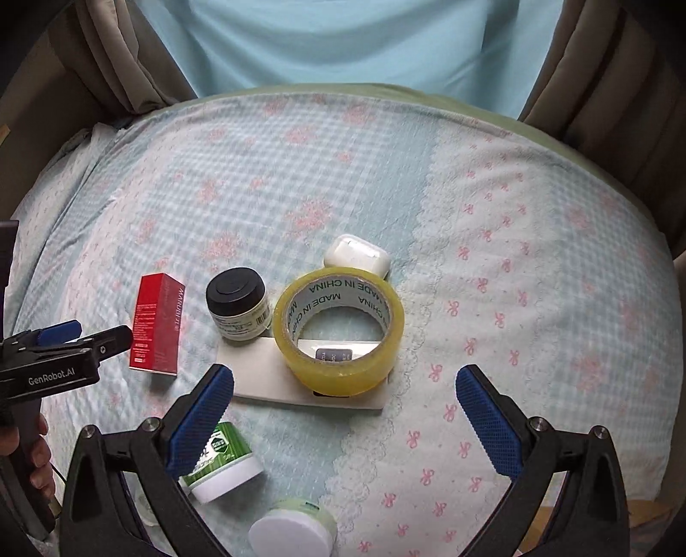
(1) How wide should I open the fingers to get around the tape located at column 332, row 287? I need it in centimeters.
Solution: 9.1 centimeters.
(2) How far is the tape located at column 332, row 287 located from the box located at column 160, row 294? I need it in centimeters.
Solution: 18.0 centimeters.
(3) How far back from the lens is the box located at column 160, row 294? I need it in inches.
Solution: 8.9 inches.
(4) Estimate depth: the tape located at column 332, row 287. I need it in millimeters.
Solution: 220 millimeters.
